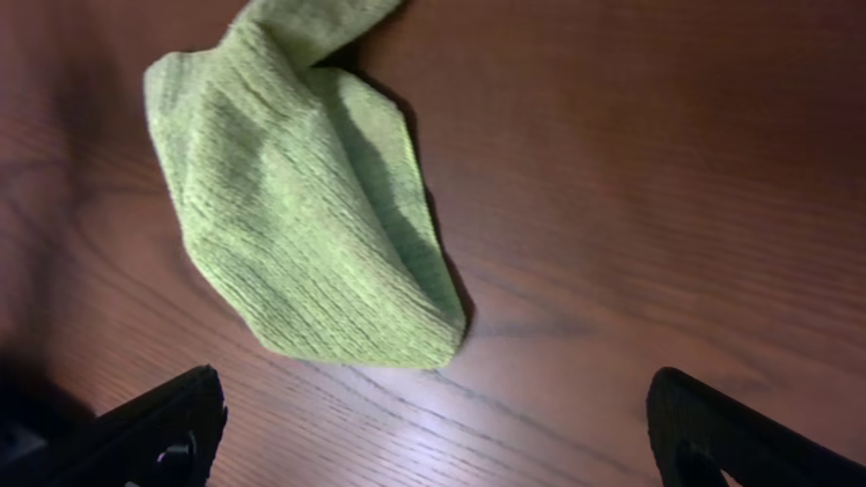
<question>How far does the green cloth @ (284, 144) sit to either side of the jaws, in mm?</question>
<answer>82 left</answer>
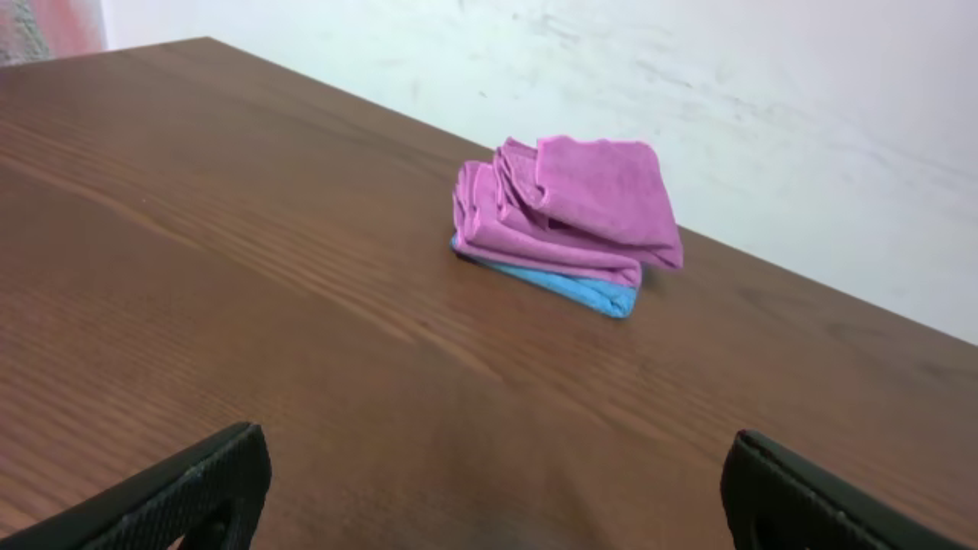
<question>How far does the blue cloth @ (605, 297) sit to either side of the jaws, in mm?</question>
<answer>92 right</answer>
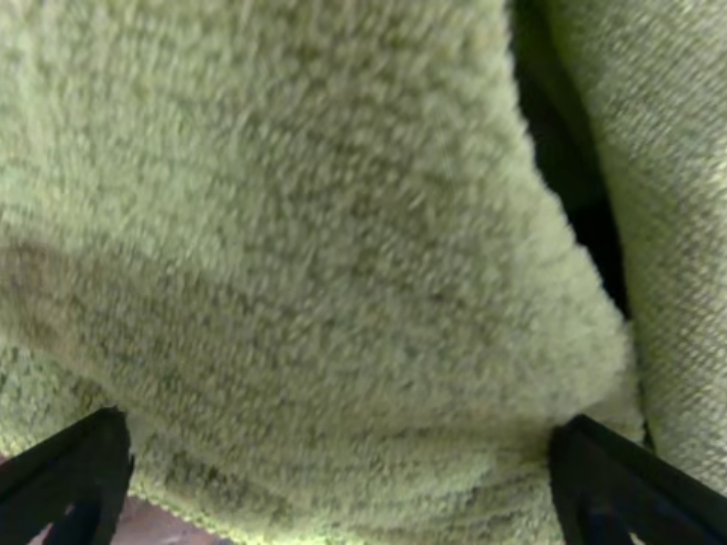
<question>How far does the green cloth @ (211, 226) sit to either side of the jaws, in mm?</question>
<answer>18 left</answer>
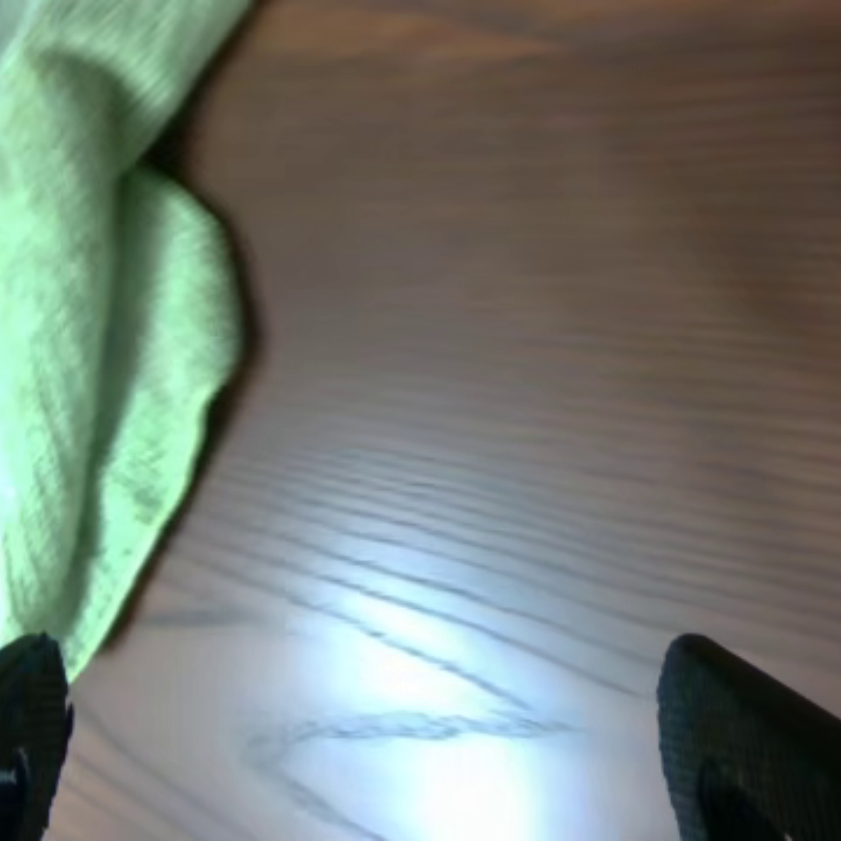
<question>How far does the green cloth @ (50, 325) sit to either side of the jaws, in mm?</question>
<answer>100 left</answer>
